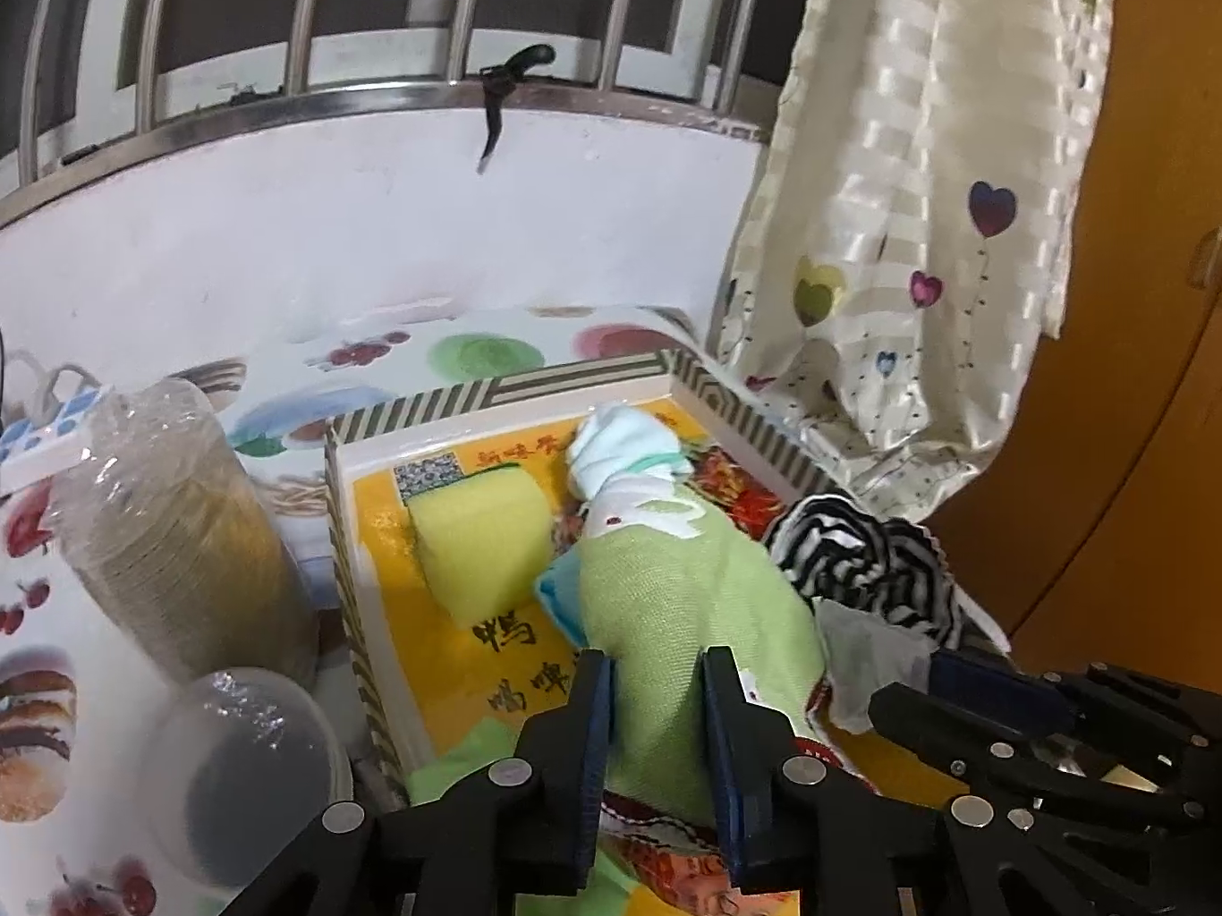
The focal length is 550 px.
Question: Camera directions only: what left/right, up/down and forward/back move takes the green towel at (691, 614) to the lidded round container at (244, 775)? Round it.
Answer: Left by 12 cm, down by 5 cm, back by 2 cm.

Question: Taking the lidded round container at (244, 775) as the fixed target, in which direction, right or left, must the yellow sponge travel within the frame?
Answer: Left.

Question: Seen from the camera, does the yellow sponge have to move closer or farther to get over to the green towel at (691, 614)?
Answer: Closer.

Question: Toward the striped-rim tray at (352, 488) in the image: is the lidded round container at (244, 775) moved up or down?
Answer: Up.

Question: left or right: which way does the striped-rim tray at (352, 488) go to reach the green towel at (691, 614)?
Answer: Right.

